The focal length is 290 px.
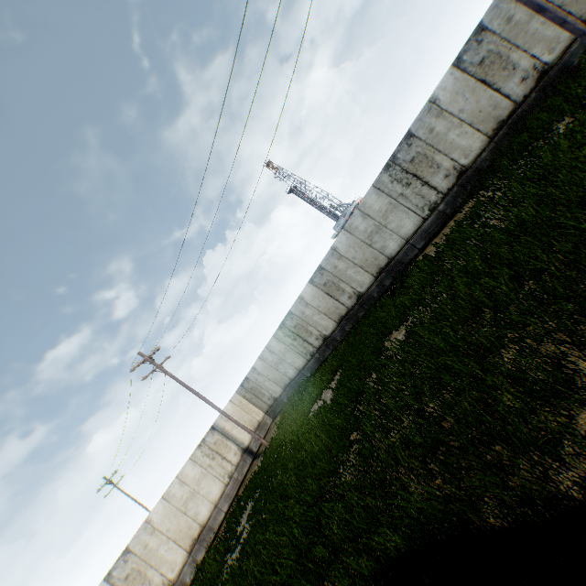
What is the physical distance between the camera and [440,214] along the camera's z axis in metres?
13.0

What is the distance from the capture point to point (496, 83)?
1066 cm

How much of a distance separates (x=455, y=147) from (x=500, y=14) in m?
4.08

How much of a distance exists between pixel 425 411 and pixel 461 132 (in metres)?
11.4

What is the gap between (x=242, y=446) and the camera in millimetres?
20469

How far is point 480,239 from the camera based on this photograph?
8336mm

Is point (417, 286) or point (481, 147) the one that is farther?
point (481, 147)

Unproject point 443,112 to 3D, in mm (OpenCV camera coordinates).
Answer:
(5920, -7107, 11516)

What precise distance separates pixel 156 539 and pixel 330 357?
42.4 ft

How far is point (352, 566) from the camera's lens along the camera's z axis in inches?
176

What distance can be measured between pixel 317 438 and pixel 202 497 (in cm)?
1165

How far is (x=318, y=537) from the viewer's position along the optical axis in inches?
235

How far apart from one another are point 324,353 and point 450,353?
12639mm

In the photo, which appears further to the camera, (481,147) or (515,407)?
(481,147)

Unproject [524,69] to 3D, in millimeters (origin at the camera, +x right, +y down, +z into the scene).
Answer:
(8100, -7844, 10266)

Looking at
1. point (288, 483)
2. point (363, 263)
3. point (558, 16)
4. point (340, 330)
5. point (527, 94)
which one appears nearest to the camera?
point (558, 16)

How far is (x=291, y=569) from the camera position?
6.04 metres

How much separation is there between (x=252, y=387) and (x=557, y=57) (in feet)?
75.5

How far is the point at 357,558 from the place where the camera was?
190 inches

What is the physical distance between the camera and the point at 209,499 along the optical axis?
17328 millimetres

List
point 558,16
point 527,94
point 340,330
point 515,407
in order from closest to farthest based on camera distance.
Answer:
1. point 515,407
2. point 558,16
3. point 527,94
4. point 340,330

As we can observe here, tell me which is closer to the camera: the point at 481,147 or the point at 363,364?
the point at 363,364

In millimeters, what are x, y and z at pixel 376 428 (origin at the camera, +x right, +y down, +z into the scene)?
(1948, 3140, 6812)
